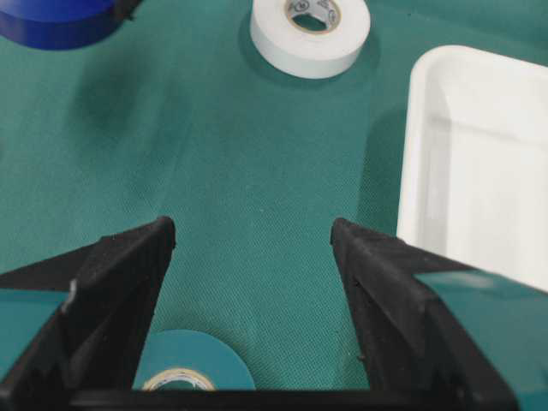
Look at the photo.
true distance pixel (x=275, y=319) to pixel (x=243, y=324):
1.7 cm
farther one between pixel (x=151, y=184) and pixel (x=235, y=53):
Pixel (x=235, y=53)
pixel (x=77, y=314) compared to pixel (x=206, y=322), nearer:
Pixel (x=77, y=314)
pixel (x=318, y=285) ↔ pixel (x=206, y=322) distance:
6.2 cm
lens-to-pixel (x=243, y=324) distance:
28.3 cm
